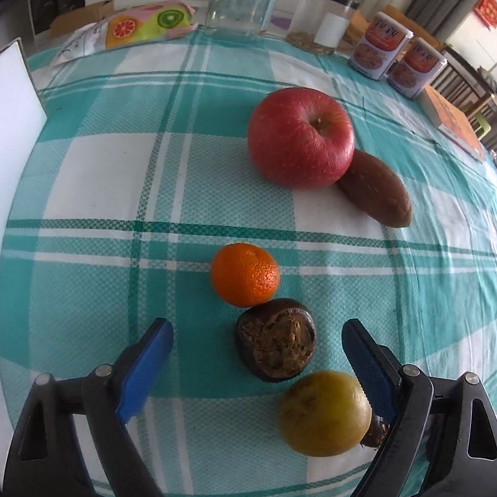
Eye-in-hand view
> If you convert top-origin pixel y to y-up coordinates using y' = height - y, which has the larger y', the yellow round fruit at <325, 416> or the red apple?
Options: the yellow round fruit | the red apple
the red apple
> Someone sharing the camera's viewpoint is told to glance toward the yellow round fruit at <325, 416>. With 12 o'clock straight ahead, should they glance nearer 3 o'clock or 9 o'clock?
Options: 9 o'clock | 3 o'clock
3 o'clock
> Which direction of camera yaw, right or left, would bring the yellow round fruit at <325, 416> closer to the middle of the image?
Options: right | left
right
